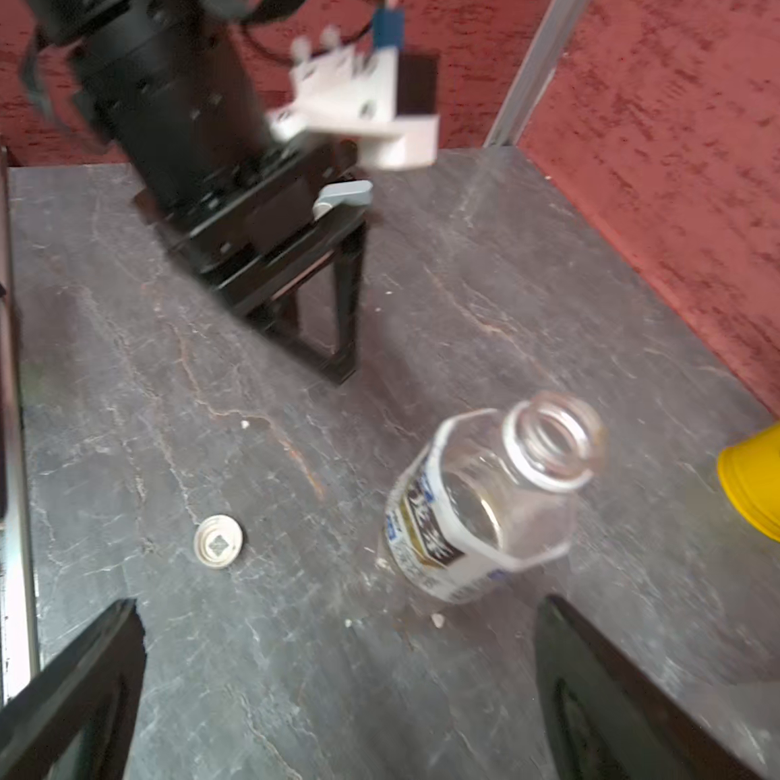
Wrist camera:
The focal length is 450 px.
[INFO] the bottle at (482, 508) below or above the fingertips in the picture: above
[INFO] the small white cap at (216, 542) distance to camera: 30.9cm
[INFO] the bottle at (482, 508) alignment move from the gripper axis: 6.0cm to the right; 4.3cm down
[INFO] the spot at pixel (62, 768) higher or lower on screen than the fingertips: lower
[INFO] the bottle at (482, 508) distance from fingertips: 10.8cm
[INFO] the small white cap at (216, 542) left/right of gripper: left
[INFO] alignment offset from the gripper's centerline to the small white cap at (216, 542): 8.1cm to the left; 15.0cm down
